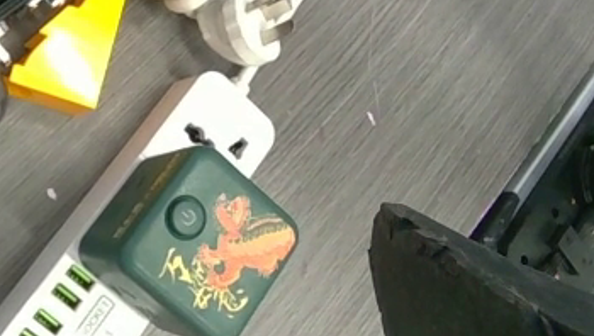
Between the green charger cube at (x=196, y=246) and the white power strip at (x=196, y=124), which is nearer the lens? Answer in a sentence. Checking the white power strip at (x=196, y=124) against the green charger cube at (x=196, y=246), the one with less depth is the green charger cube.
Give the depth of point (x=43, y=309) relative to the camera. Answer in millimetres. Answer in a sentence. The camera sees point (x=43, y=309) at a depth of 288 mm.
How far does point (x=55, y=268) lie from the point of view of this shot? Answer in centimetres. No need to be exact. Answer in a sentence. Along the camera's viewing axis, point (x=55, y=268) is 29 cm out.
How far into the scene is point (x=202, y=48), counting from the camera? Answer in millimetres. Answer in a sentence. Point (x=202, y=48) has a depth from the camera of 366 mm.
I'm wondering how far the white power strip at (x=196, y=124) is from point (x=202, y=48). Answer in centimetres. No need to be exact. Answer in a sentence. The distance from point (x=202, y=48) to the white power strip at (x=196, y=124) is 6 cm.
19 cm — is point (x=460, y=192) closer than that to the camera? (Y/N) N.
